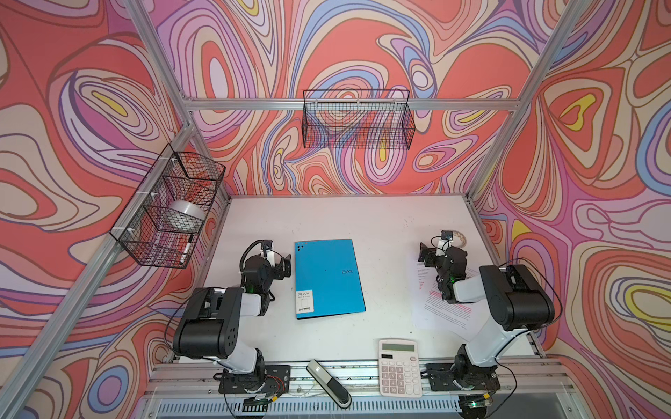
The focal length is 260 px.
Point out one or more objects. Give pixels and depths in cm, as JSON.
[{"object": "white desk calculator", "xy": [399, 364], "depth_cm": 75.4}, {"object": "grey black stapler", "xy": [313, 367], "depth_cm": 75.3}]
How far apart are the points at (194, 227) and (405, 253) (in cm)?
75.4
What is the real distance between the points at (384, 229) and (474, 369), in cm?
59.6
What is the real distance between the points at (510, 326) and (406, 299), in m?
0.431
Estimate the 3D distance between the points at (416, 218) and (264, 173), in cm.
72.1
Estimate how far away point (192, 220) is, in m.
0.729
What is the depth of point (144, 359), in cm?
72.9
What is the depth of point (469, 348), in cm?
65.9
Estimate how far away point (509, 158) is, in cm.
103.2
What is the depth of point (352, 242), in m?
1.065
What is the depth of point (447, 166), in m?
1.168
